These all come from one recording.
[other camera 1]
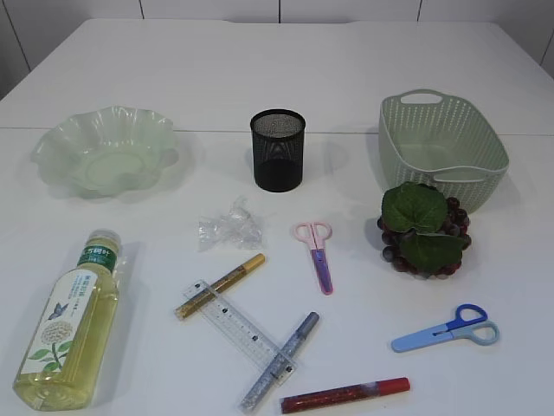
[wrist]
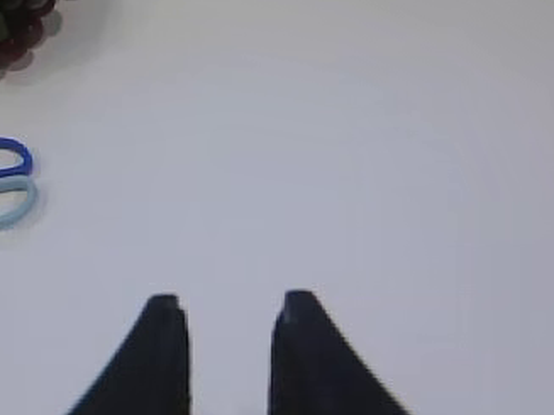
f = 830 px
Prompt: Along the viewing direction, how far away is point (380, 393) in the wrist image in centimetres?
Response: 9 cm

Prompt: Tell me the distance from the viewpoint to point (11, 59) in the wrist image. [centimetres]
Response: 43 cm

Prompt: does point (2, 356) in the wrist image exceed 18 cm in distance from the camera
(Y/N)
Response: Y

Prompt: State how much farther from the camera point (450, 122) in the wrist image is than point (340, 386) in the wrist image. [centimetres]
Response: 37 cm

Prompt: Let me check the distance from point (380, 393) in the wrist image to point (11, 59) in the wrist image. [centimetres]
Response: 38 cm

